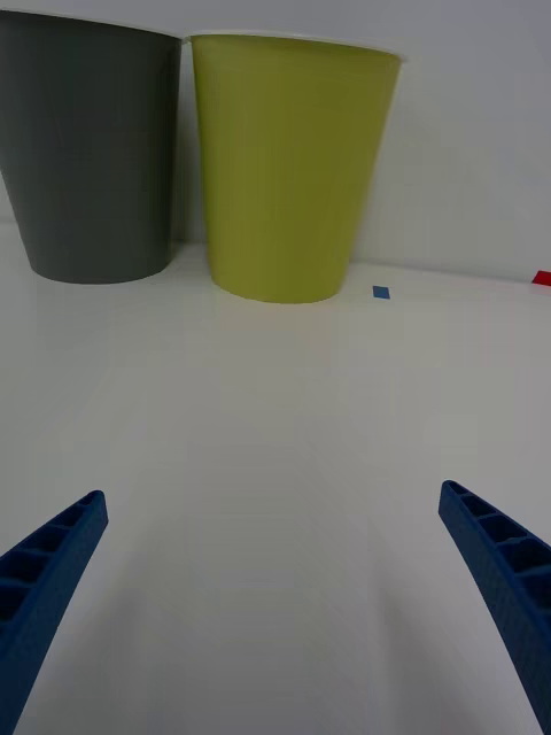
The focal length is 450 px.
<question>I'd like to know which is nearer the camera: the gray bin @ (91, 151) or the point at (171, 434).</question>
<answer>the point at (171, 434)</answer>
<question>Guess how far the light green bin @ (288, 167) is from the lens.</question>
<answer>It's about 40 cm away.</answer>
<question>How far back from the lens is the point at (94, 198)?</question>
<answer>Somewhere near 43 cm.</answer>
